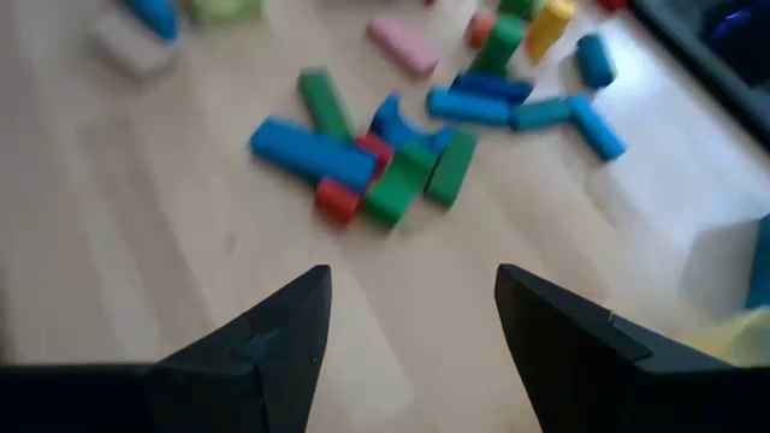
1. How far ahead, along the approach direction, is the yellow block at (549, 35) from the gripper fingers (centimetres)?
Still 34.4 centimetres.
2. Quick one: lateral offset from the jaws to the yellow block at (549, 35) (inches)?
6.3 inches to the right to line up with the yellow block at (549, 35).
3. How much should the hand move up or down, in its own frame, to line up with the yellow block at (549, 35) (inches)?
The gripper's vertical error to the yellow block at (549, 35), expressed in its own frame, is 3.5 inches up.
